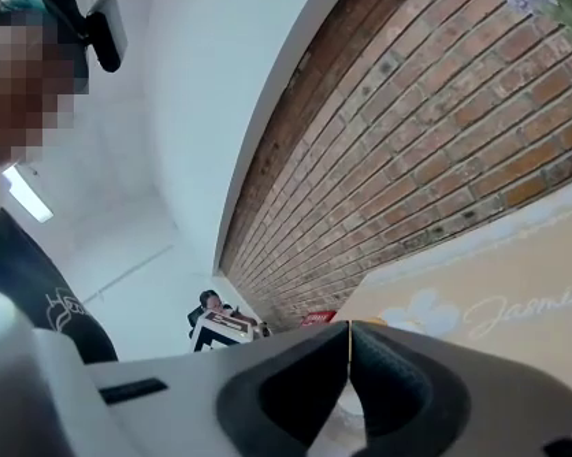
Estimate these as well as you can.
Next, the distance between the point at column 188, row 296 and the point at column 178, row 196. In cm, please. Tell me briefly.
Estimated: 151 cm.
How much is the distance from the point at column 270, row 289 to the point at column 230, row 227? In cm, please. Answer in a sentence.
That's roughly 64 cm.
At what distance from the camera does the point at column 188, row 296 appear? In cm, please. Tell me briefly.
Somewhere near 296 cm.
